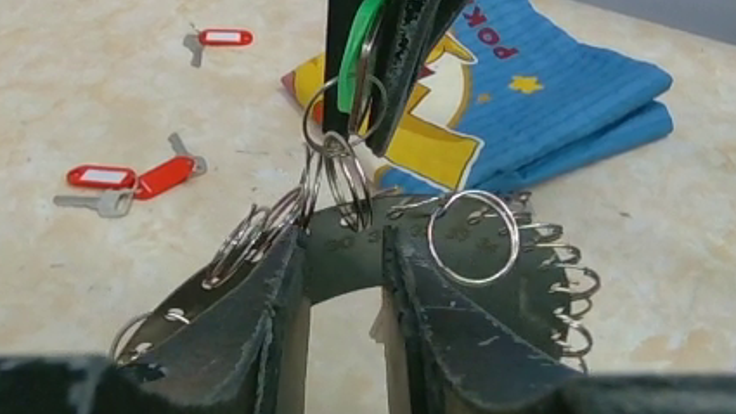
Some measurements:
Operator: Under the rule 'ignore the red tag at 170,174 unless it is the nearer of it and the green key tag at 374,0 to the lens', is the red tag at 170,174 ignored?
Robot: Yes.
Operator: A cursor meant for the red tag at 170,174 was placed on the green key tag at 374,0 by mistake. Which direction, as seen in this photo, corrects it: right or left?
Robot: Left.
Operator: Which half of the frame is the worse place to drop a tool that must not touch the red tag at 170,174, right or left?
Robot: Left.
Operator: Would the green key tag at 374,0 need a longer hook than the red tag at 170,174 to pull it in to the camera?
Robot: No.
